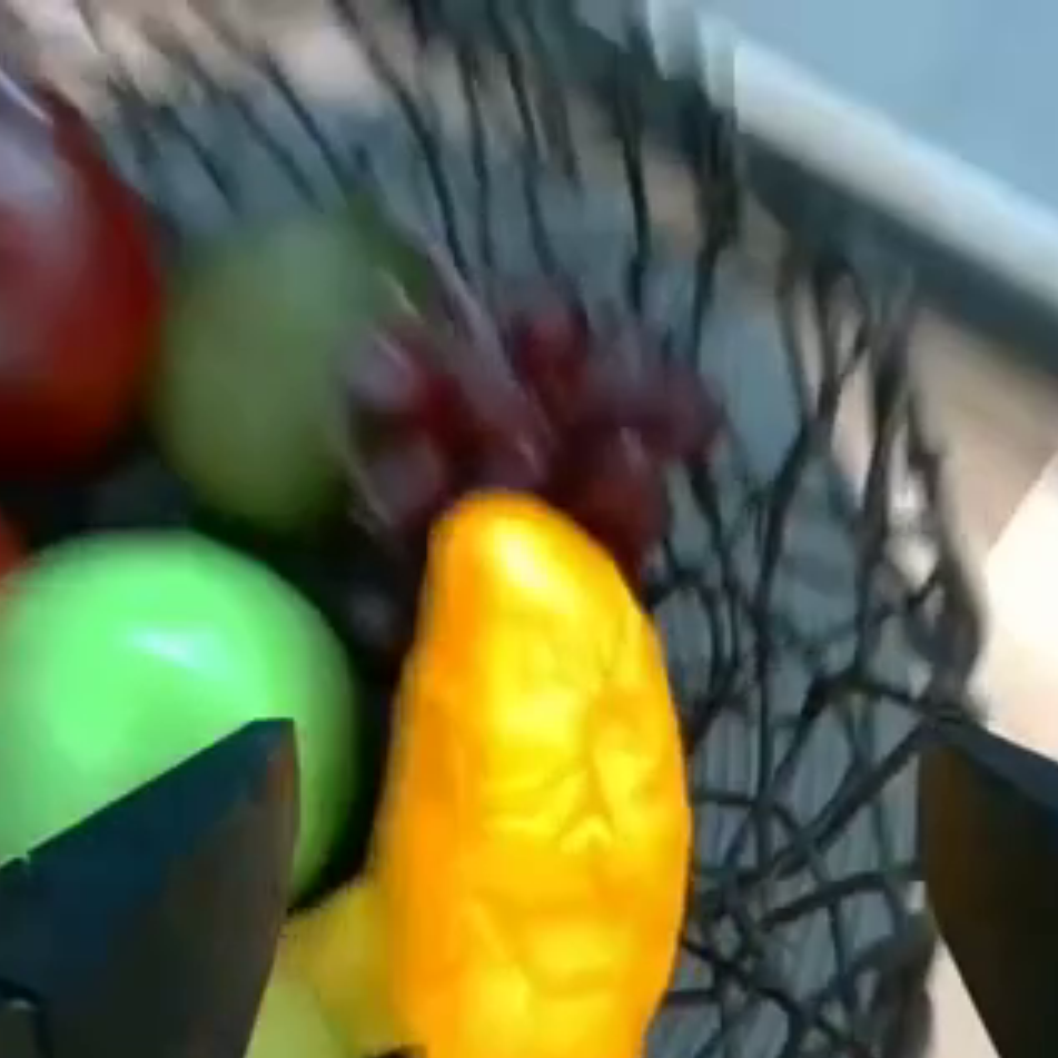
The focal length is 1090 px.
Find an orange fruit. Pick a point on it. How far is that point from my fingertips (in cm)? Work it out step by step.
Where the fingertips would meet: at (636, 786), depth: about 10.9 cm
Orange fruit: at (532, 802), depth: about 17.9 cm
Forward = object depth - fingertip depth = 17.9 - 10.9 = 7.0 cm
Right of the fingertips: about -1.0 cm
Down from the fingertips: about 1.5 cm
Total distance = sqrt(forward^2 + right^2 + down^2) = sqrt(7.0^2 + (-1.0)^2 + 1.5^2) = 7.2 cm
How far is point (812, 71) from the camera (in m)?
0.314
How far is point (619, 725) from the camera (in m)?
0.184
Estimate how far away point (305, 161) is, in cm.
31.0
